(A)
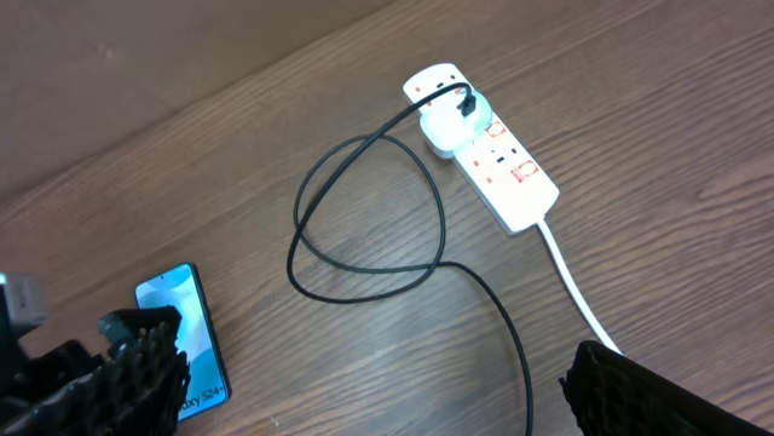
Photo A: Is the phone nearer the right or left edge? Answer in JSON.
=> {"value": "left"}
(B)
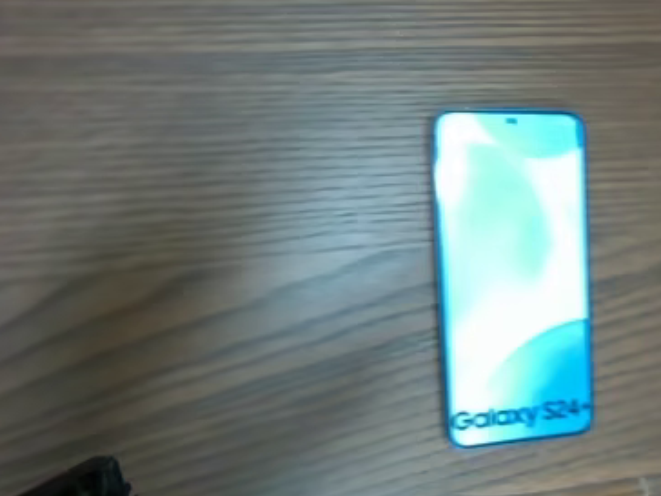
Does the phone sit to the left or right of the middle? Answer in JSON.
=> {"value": "right"}
